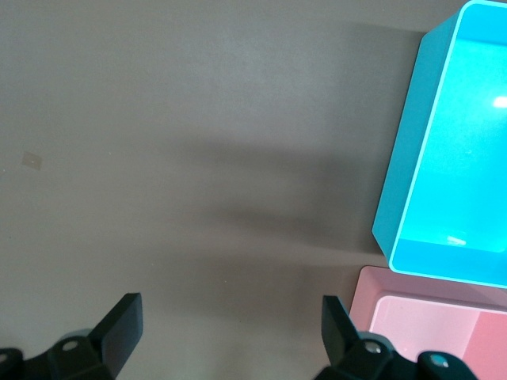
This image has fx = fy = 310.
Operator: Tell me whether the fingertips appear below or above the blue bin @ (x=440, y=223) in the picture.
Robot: Below
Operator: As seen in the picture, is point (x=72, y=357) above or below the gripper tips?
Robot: Below
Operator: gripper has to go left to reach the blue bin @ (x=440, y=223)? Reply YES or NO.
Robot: NO
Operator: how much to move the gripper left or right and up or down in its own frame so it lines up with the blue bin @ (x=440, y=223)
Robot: 12.1 inches to the right and 1.1 inches down
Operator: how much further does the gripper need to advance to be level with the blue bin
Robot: Approximately 12.4 inches
